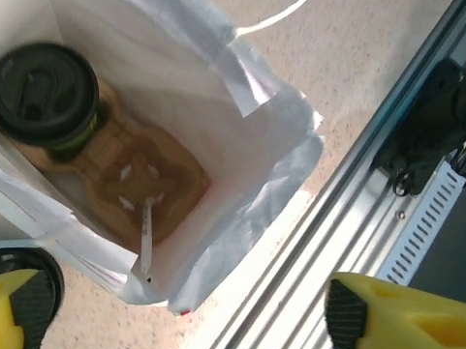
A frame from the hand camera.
- Is the brown cup carrier at a distance of less than 0.2 m from the tips of the gripper fingers? True or false?
- False
- How far ahead of the fingertips, along the approach axis, is the white paper bag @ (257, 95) (m)?
- Approx. 0.120 m
- How far is the takeout coffee in front of your fingers, counting only the direction they point (m)?
- Approx. 0.214 m
